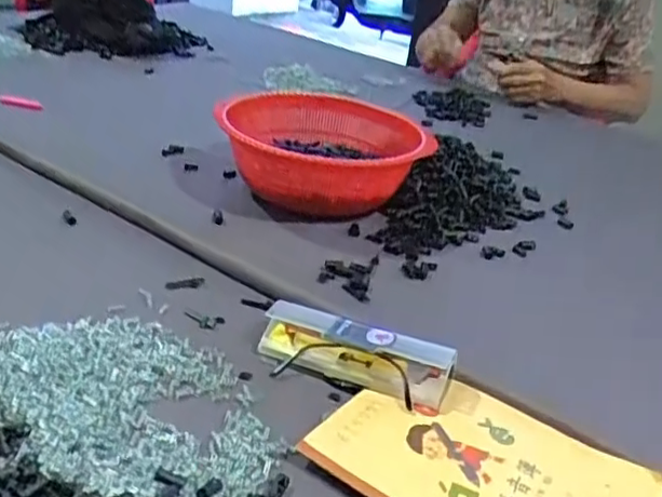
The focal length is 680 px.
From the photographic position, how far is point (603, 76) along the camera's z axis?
4.669 feet

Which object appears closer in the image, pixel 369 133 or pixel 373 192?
pixel 373 192

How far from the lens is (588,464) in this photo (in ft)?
1.572

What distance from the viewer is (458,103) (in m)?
1.180

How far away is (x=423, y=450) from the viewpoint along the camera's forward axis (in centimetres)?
46.7

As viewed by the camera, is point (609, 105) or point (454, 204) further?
point (609, 105)

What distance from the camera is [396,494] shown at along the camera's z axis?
43.2cm

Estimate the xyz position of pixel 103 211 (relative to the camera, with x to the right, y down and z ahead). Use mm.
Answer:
(-244, -40, 723)

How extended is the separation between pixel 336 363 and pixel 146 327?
0.535ft

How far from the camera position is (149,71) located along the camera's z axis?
1.226 m

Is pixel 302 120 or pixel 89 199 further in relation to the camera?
pixel 302 120

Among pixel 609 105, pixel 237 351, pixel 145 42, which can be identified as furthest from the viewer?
pixel 609 105

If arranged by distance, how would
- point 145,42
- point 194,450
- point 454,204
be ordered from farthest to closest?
point 145,42
point 454,204
point 194,450

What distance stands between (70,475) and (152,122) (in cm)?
99.5

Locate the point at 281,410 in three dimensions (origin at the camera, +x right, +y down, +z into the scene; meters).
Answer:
(-0.037, 0.121, 0.507)

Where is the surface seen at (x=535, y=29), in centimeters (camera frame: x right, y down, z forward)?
(43.1, -46.2, 143.8)

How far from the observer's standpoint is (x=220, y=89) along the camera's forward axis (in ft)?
4.110

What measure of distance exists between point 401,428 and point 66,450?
0.224 m

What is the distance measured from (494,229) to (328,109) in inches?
9.79

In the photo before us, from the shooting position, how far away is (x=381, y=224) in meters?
0.752

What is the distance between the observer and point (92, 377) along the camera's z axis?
0.494 meters

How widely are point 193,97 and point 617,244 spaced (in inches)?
30.81

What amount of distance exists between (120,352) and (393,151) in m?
0.493
